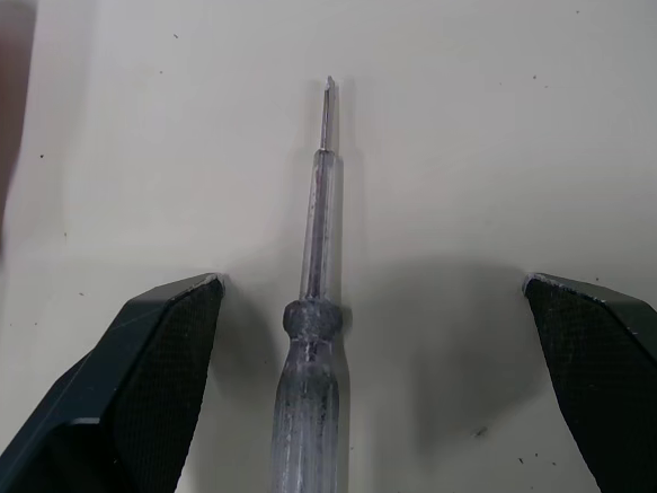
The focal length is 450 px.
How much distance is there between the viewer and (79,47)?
131 mm

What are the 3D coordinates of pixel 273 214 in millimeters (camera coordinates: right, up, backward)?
(-13, 8, -108)

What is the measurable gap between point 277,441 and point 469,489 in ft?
0.132

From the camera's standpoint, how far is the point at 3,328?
0.108 meters

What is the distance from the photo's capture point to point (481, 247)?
0.102 meters

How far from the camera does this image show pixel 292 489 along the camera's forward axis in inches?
3.23

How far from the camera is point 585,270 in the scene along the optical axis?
98 millimetres

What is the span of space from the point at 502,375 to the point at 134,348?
7.3 centimetres

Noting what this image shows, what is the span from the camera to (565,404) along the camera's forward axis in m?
0.079

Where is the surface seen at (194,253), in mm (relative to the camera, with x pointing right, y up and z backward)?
(-32, -2, -107)

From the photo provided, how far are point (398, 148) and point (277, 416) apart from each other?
6.8cm

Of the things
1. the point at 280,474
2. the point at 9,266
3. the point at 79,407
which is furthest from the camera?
the point at 9,266

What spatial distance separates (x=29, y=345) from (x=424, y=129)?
4.30 inches

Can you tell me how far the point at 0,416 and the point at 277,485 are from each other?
0.068 m

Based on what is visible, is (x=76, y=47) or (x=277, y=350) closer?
(x=277, y=350)

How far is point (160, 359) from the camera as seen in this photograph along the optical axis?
69 millimetres

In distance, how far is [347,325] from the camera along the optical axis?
0.099 m

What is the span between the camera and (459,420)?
0.092 m

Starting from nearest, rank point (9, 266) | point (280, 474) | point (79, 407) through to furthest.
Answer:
point (79, 407) < point (280, 474) < point (9, 266)

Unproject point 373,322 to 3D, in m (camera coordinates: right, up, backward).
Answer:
(0.010, -0.017, -0.099)

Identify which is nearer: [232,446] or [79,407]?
[79,407]

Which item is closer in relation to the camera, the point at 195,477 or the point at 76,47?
the point at 195,477
